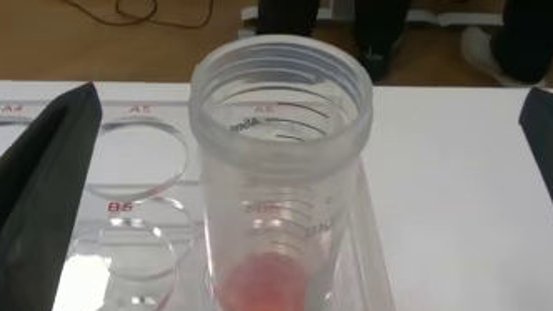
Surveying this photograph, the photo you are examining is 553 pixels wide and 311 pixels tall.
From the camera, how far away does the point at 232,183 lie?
86 millimetres

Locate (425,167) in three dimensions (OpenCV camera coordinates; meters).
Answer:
(0.065, 0.005, 0.237)

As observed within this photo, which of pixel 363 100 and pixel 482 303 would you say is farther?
pixel 482 303

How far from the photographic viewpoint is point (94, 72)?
1391 millimetres

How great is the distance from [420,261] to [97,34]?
4.862 ft

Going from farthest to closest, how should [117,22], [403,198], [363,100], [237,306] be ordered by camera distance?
[117,22], [403,198], [237,306], [363,100]

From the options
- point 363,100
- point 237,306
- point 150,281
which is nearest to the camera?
point 363,100

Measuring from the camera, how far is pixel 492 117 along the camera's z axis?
0.858 feet

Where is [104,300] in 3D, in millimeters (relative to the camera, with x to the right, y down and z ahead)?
(-57, 47, 178)

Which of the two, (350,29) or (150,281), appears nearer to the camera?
(150,281)

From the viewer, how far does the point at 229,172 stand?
85mm

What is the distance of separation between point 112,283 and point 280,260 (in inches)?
4.09

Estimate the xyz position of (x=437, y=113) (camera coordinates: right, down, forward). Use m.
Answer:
(0.078, -0.020, 0.262)

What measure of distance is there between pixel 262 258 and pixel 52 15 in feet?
5.481

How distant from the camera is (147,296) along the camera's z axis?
18.1 cm

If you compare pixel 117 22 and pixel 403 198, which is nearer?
pixel 403 198

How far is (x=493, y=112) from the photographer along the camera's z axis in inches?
10.42

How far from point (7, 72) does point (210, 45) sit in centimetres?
53.9

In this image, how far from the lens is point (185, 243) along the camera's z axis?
194 millimetres

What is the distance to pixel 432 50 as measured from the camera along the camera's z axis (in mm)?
1542

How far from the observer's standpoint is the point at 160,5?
1.633 m

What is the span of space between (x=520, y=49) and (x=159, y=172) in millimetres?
1303

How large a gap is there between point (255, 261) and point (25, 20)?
1.676m
